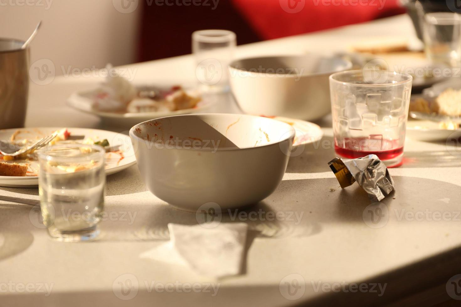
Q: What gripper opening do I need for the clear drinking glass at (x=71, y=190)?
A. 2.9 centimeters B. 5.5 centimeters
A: B.
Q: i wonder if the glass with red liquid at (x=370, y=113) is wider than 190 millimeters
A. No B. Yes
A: A.
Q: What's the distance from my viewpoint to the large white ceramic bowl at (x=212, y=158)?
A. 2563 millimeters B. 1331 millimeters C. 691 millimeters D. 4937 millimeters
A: C.
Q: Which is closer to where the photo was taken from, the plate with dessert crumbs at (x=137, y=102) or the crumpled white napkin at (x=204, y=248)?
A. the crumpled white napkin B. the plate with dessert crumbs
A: A.
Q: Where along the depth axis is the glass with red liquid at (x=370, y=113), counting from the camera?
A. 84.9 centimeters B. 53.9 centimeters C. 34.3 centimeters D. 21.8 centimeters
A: A.
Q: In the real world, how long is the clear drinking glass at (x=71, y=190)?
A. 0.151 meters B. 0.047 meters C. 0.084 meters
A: C.
